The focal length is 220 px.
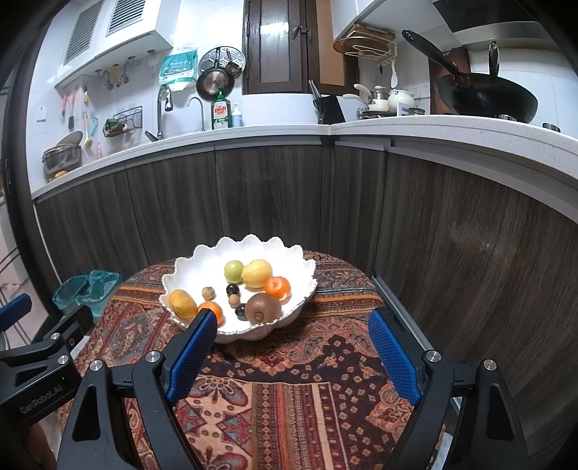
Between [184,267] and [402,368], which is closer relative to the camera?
[402,368]

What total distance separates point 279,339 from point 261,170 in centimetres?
64.2

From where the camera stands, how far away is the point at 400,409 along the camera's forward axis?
0.671 feet

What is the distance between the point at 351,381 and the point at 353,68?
1.716m

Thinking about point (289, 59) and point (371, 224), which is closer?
point (371, 224)

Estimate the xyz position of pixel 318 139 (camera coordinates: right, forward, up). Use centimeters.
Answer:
(9.6, 76.7, 41.1)

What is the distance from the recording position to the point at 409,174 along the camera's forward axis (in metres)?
0.378

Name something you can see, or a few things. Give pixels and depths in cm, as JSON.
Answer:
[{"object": "red-brown paisley cloth", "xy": [289, 397], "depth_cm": 24.0}, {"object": "kiwi", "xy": [263, 307], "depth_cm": 32.4}, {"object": "green fruit", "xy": [234, 270], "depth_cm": 43.5}, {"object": "yellow mango", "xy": [183, 303], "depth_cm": 31.1}, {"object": "white scalloped bowl", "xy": [202, 256], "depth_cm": 46.6}, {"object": "lemon", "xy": [256, 273], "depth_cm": 41.5}]

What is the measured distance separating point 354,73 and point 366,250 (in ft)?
4.446

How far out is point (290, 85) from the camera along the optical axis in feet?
3.700

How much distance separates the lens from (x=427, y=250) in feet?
1.168

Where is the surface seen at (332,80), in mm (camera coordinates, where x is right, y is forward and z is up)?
(266, 1179, 1137)

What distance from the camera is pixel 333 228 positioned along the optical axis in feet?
2.953

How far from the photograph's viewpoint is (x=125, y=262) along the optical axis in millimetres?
867

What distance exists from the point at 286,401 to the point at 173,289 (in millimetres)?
279

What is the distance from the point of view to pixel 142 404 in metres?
0.041

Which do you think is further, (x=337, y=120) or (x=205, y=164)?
(x=337, y=120)

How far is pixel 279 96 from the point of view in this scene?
1122 mm
